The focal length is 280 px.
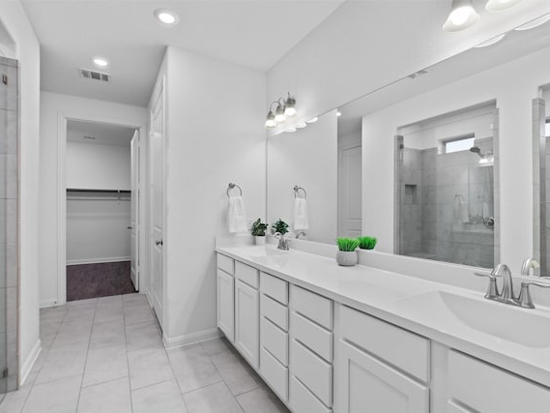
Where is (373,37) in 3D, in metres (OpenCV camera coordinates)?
(0.61, -1.05, 1.79)

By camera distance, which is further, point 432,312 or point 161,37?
point 161,37

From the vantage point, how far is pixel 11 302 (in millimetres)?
1806

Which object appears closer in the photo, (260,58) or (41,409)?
(41,409)

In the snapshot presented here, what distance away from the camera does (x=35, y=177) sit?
2233mm

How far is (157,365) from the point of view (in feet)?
7.06

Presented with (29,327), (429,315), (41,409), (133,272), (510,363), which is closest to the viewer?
(510,363)

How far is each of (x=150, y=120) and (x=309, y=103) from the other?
7.58 ft

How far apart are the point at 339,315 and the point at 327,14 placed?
6.83 feet

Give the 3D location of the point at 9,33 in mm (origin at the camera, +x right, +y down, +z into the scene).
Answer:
(-1664, -1083, 1717)

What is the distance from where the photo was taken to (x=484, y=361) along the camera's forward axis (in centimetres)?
79

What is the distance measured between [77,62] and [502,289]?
367 centimetres

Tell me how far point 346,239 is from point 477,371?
3.62ft

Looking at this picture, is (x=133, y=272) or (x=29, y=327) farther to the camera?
(x=133, y=272)

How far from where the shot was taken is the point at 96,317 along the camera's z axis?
302 centimetres

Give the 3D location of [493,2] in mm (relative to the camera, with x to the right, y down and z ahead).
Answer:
(899, -841, 1199)

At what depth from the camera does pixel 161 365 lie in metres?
2.15

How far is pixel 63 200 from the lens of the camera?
3.40 meters

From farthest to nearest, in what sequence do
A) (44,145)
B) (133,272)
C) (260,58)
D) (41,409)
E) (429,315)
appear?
(133,272) > (44,145) > (260,58) > (41,409) > (429,315)

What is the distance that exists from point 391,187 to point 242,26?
5.50 feet

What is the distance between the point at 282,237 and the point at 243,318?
789 millimetres

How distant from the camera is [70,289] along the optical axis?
13.3 ft

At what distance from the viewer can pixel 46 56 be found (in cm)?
259
